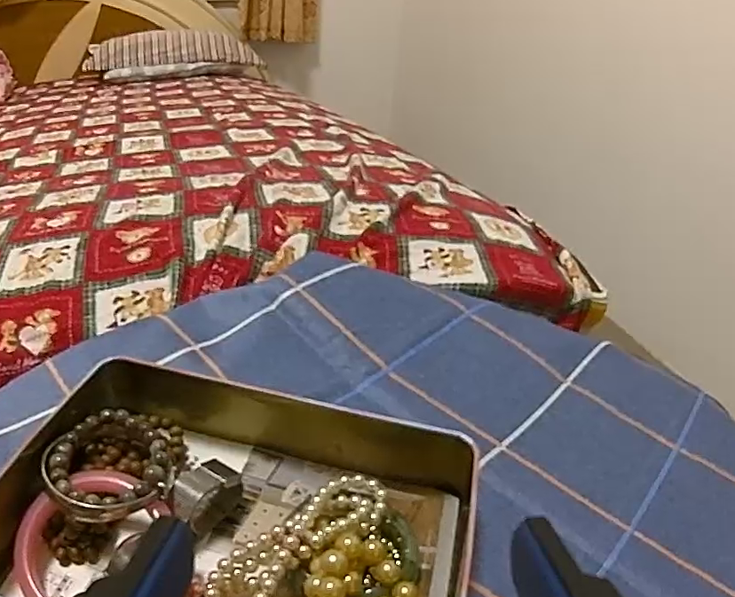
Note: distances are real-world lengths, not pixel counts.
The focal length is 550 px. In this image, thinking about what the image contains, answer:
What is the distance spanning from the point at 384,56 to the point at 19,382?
2.426m

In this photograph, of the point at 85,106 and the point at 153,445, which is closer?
the point at 153,445

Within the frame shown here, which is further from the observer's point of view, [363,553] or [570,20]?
[570,20]

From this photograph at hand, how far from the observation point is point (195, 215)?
1.753ft

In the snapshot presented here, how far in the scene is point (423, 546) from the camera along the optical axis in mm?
236

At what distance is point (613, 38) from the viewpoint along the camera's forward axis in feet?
4.319

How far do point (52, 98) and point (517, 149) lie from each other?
5.024 ft

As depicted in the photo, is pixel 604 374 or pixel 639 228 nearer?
pixel 604 374

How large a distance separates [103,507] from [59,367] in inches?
6.26

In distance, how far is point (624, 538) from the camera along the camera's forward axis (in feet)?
0.827

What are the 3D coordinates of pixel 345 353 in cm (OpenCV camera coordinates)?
(-1.5, 3.7, 36.2)

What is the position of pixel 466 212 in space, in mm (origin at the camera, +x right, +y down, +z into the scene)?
(120, -107, 654)

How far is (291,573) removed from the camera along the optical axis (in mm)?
195

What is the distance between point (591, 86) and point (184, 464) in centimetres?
157.4

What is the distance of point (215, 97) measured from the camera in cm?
133.0

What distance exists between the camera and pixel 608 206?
1.460 metres

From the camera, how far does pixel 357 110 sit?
248.6 centimetres
